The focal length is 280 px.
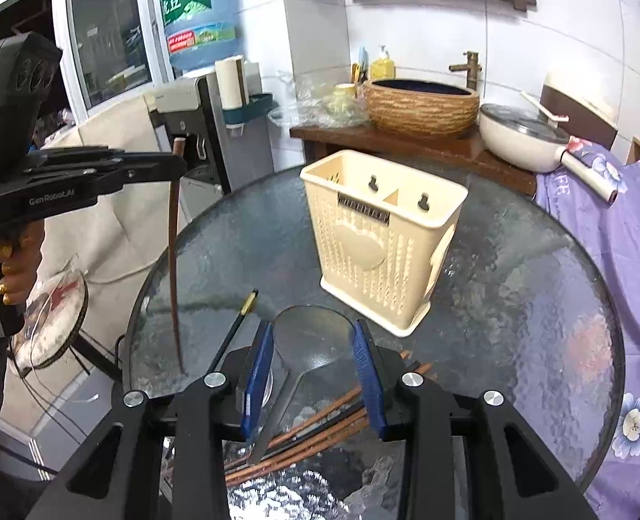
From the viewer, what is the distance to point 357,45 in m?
0.939

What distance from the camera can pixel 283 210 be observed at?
0.500 meters

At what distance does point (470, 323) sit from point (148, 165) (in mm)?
350

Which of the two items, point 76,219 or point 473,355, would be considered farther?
point 76,219

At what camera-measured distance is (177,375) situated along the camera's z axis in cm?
27.4

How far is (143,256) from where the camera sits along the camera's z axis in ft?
3.503

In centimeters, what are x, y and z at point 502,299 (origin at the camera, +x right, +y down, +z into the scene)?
(24.1, 5.3, 31.0)

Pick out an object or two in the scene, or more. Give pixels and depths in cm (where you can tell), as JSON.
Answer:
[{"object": "chopstick", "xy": [172, 257]}, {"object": "grey metal spoon", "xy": [307, 348], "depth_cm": 12.2}]

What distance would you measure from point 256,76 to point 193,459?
109.8 cm

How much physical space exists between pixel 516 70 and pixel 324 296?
1.076 meters

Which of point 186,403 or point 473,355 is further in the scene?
point 473,355

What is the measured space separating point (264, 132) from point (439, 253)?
98.0 centimetres

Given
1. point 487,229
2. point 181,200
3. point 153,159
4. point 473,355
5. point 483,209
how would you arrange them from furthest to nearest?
point 181,200
point 483,209
point 487,229
point 473,355
point 153,159

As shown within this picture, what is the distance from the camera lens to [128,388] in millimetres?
252

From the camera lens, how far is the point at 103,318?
3.121 feet

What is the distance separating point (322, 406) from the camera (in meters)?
0.245

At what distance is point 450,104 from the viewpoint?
608mm

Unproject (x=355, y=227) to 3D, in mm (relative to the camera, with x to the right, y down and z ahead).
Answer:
(32, -29, 243)
